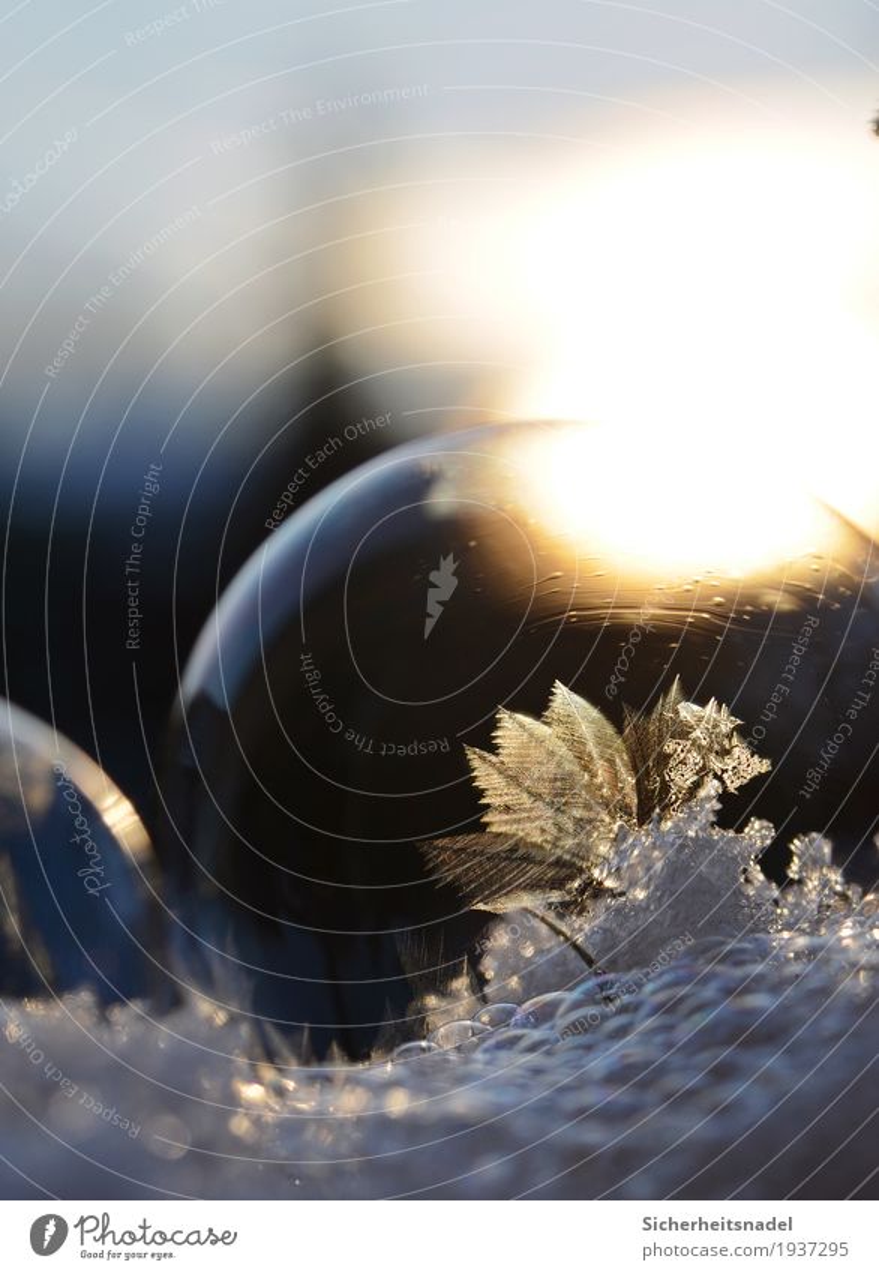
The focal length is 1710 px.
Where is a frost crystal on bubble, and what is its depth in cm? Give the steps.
Location: (590, 797)
Opposite edges: (437, 872), (740, 722)
Size in the image = sqrt((740 - 437)**2 + (872 - 722)**2) = 338 px
True size ~ 1.7 cm
Depth = focal length * true size / size in the image = 1710 * 1.7 / 338 = 8.6 cm
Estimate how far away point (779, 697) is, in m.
0.09
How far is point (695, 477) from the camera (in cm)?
8.6
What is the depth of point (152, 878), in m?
0.09
